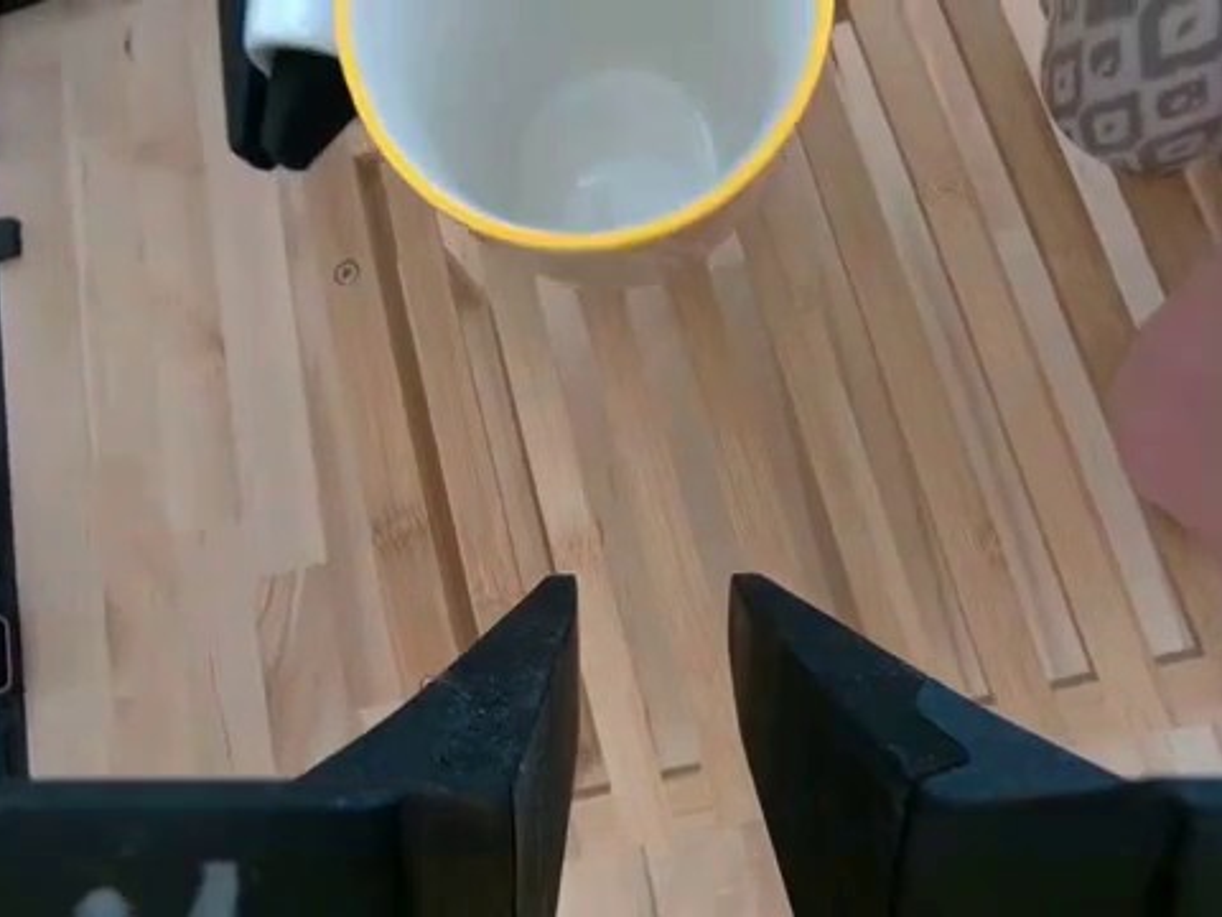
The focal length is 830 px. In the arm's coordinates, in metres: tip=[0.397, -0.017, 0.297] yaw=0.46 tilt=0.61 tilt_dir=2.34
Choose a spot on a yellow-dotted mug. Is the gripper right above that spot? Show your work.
Yellow-dotted mug: at (581, 118)
Where the gripper would land: (718, 623)
Gap right in the image ≈ -0.019 m
Gap up in the image ≈ 0.101 m
Image right, in the arm's axes = (cos(yaw), sin(yaw)) = (cos(0.46), sin(0.46)) = (0.896, 0.444)
Image up, in the arm's axes = (-sin(yaw), cos(yaw)) = (-0.444, 0.896)
Move = gap right × image right + gap up × image up = -0.019 × (0.896, 0.444) + 0.101 × (-0.444, 0.896) = (-0.062, 0.082) m
Goal = tip + move = (0.397, -0.017) + (-0.062, 0.082) = (0.335, 0.065) m
Length of the move = √((-0.062)² + 0.082²) = 0.103 m
Lined up (within 0.02 m)? 0.103 ≥ 0.02, so no
